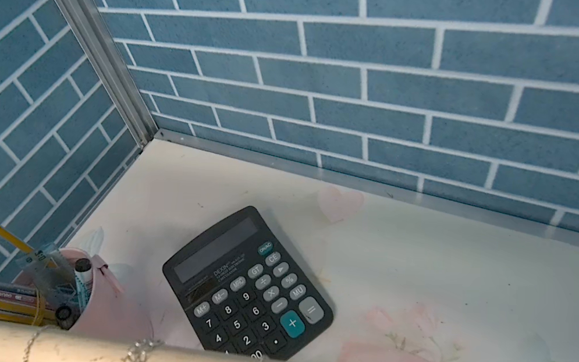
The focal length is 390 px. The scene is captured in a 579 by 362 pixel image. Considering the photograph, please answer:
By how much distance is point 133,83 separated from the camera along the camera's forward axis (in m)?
0.585

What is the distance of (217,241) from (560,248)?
318mm

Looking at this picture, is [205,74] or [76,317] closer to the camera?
[76,317]

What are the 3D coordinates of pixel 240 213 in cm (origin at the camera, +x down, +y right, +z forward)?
(3.4, -5.5, 42.3)

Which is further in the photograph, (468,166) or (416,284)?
(468,166)

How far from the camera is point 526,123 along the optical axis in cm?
37.2

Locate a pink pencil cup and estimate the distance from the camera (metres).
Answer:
(96, 304), 0.299 metres

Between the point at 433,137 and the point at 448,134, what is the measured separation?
0.047ft

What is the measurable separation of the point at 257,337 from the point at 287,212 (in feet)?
0.492

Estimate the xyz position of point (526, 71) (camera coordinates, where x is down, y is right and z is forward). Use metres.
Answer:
(-0.075, 0.176, 0.343)

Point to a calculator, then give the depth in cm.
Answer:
[248, 286], 38.4 cm

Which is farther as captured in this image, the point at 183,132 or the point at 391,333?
the point at 183,132

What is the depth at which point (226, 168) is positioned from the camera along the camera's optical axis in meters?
0.526

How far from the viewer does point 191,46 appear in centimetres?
48.2

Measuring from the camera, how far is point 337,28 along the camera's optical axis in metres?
0.384

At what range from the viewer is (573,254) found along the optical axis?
39.3 centimetres

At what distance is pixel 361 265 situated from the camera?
41.2 centimetres

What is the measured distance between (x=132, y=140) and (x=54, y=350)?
556mm

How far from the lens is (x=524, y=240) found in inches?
16.00
